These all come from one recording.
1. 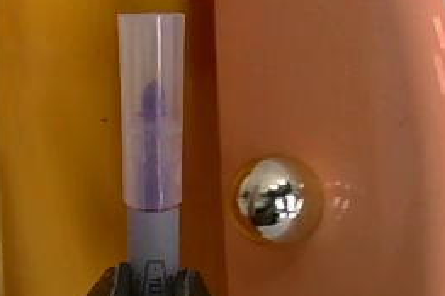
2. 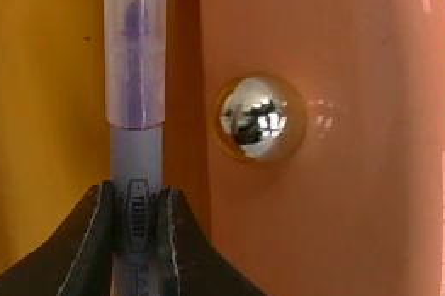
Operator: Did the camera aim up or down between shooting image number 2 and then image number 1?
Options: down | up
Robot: up
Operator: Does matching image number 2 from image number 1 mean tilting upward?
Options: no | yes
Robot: no
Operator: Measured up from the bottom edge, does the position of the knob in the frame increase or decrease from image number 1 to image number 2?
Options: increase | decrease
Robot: increase
